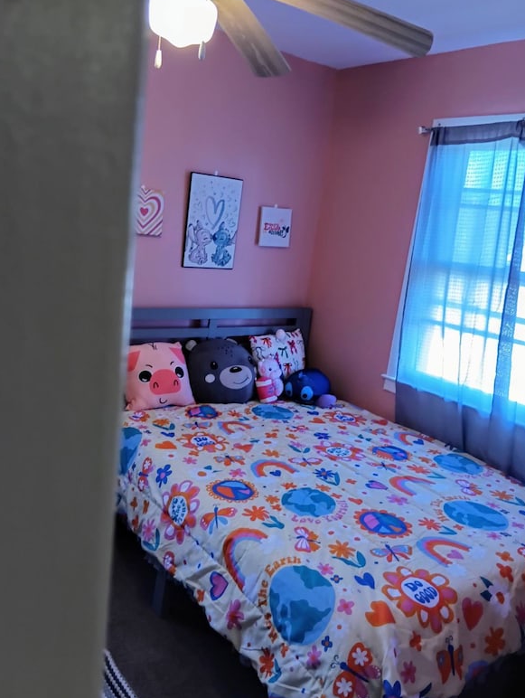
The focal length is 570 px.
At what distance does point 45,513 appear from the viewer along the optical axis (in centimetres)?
25

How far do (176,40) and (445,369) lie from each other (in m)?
2.18

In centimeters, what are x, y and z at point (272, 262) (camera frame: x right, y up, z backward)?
(6, 56, -375)

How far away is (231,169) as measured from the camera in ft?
11.2

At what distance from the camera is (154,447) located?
2596 mm

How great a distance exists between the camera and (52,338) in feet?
0.75

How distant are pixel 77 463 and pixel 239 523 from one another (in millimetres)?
1923

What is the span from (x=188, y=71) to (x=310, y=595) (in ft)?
8.83

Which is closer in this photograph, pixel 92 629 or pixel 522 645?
pixel 92 629

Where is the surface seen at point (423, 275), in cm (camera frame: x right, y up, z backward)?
(88, 40, -316)

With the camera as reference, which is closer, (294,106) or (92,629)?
(92,629)

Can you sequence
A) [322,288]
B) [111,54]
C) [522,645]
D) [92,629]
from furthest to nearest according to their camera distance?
[322,288] > [522,645] > [92,629] > [111,54]

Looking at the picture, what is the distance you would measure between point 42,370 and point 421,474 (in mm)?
2616

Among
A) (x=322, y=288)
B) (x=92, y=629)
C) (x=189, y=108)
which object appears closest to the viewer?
(x=92, y=629)

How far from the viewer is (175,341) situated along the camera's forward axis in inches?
134

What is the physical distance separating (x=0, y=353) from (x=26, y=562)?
0.09 m

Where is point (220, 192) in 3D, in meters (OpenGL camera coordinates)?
(-0.25, 0.92, -3.36)

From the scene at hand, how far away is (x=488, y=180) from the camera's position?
2.84m

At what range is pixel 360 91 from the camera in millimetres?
3571

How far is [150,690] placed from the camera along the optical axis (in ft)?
6.67

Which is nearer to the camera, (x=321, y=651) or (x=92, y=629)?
(x=92, y=629)

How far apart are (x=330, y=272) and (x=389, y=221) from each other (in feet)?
1.84

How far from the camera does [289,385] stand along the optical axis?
11.8 feet
